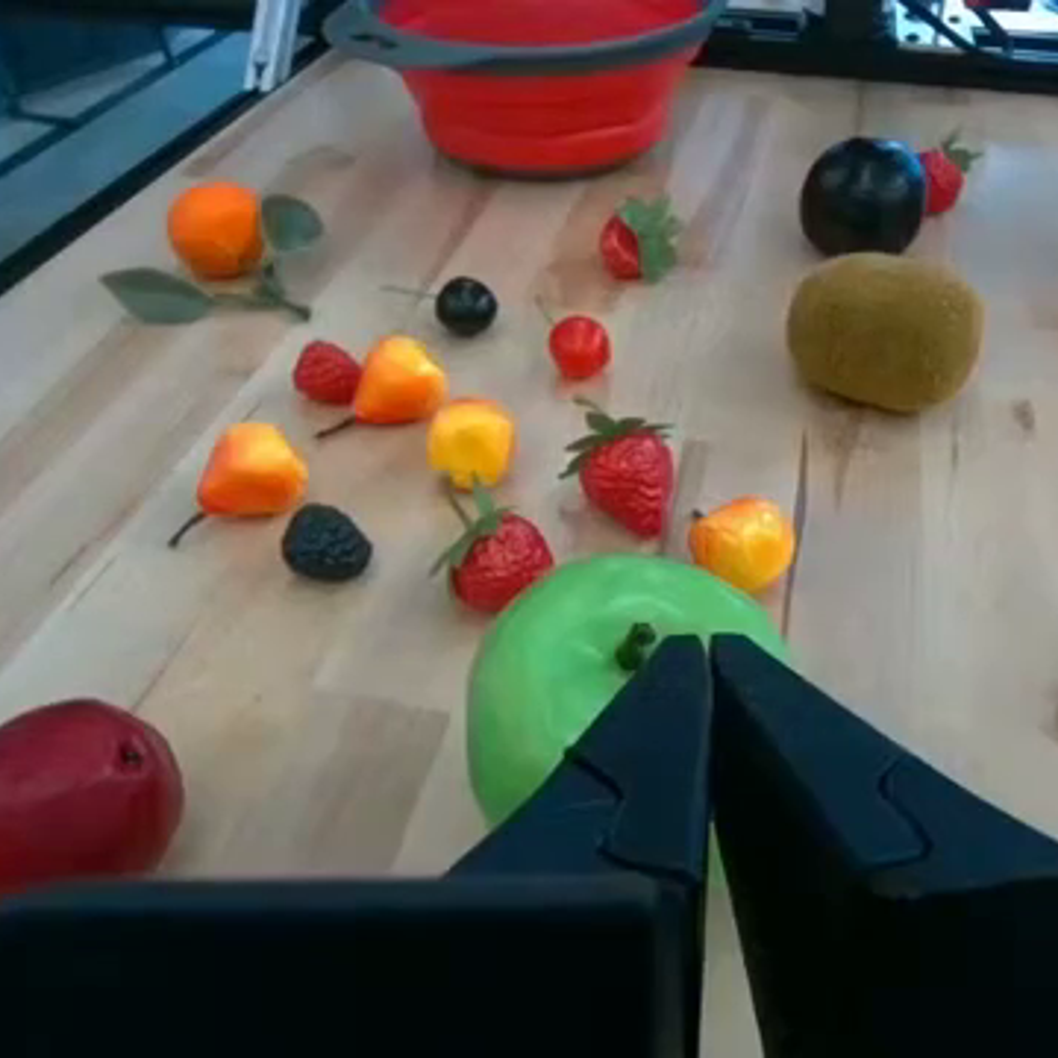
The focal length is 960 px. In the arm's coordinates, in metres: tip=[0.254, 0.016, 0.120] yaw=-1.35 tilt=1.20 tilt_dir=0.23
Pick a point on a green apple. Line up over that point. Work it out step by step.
Green apple: at (551, 692)
Spot straight below the gripper: below the image
Error right in the image: about -0.029 m
Error up in the image: about 0.054 m
Image right, in the arm's axes = (cos(yaw), sin(yaw)) = (cos(-1.35), sin(-1.35)) = (0.219, -0.976)
Image up, in the arm's axes = (-sin(yaw), cos(yaw)) = (0.976, 0.219)
Move = error right * image right + error up * image up = -0.029 * (0.219, -0.976) + 0.054 * (0.976, 0.219) = (0.046, 0.040) m
Goal = tip + move = (0.254, 0.016) + (0.046, 0.040) = (0.300, 0.056) m
Length of the move = sqrt(0.046^2 + 0.040^2) = 0.061 m
Lined up already (within 0.02 m)? 0.061 >= 0.02, so no
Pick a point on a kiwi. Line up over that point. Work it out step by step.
Kiwi: at (880, 333)
Spot straight below the gripper: below the image
Error right in the image: about 0.077 m
Error up in the image: about 0.237 m
Image right, in the arm's axes = (cos(yaw), sin(yaw)) = (cos(-1.35), sin(-1.35)) = (0.219, -0.976)
Image up, in the arm's axes = (-sin(yaw), cos(yaw)) = (0.976, 0.219)
Move = error right * image right + error up * image up = 0.077 * (0.219, -0.976) + 0.237 * (0.976, 0.219) = (0.248, -0.023) m
Goal = tip + move = (0.254, 0.016) + (0.248, -0.023) = (0.502, -0.007) m
Length of the move = sqrt(0.248^2 + (-0.023)^2) = 0.249 m
Lined up already (within 0.02 m)? 0.249 >= 0.02, so no
